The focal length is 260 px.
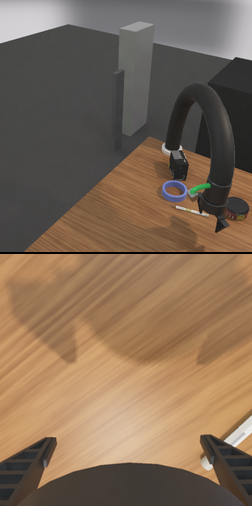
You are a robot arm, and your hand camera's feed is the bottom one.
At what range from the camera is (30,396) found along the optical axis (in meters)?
0.190

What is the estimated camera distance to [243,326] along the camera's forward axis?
170 millimetres

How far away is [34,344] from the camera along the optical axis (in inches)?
7.01

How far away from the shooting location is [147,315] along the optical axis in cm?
16.9

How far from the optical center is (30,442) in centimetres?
20.2

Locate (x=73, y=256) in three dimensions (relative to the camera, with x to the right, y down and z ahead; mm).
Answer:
(-32, -77, 160)

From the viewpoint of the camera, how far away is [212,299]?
0.541 feet

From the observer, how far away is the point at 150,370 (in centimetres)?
18.1

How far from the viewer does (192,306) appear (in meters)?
0.167

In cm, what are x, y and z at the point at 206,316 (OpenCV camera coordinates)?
(5.3, -4.2, 16.8)

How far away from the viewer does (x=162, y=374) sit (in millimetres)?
182

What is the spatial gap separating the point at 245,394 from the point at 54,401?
0.140m

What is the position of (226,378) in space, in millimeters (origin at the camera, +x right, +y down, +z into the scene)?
(72, -1, 181)
